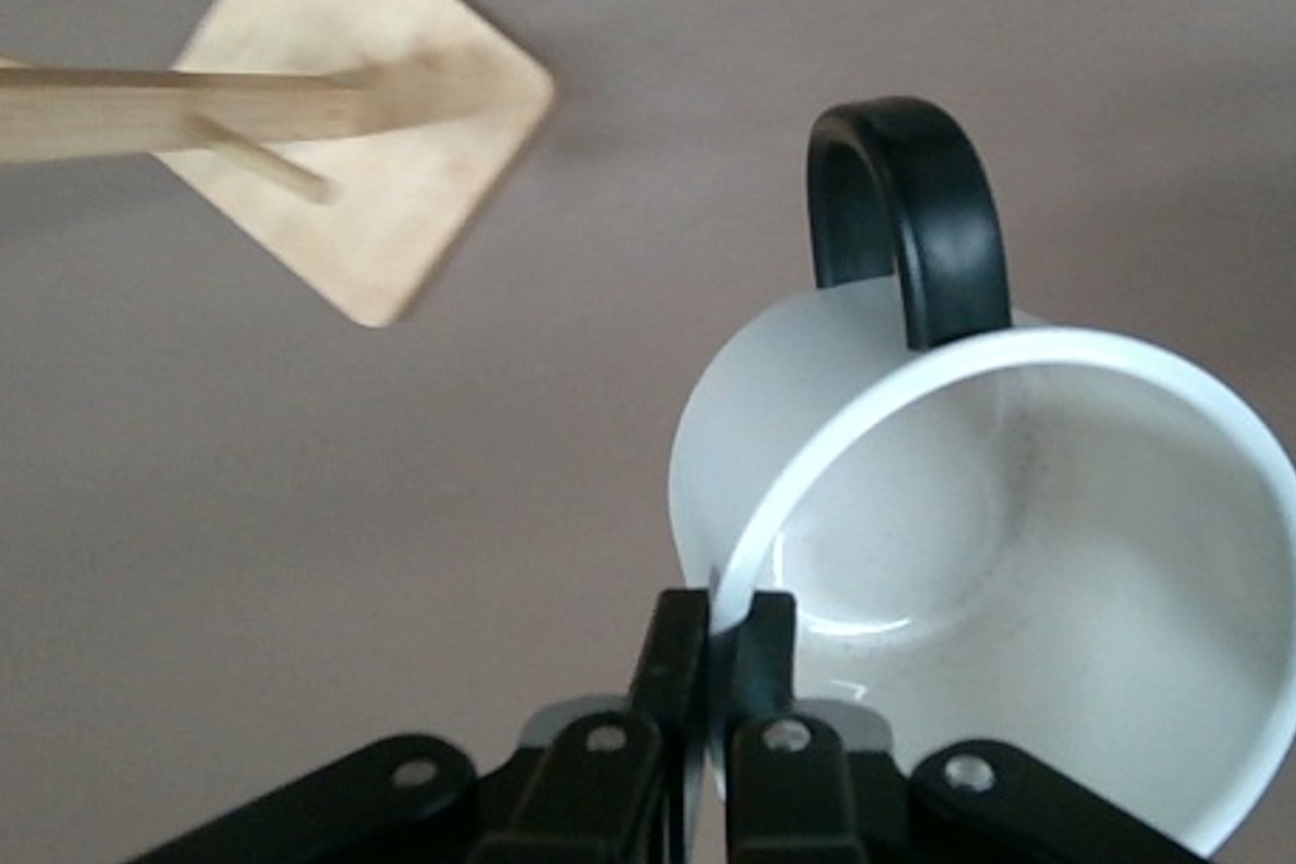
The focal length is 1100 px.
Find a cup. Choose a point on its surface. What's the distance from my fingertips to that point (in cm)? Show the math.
Where the fingertips would meet: pixel (722, 691), depth ≈ 16.4 cm
Cup: pixel (1037, 535), depth ≈ 21.7 cm
Ahead = object depth − fingertip depth = 21.7 − 16.4 = 5.3 cm
Right of the fingertips ≈ 5.9 cm
Down from the fingertips ≈ -1.1 cm
Straight-line distance = √(ahead² + right² + down²) = √(5.3² + 5.9² + (-1.1)²) = 8.0 cm
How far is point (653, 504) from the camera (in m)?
0.552
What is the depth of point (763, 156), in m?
0.518
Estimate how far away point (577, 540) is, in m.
0.562
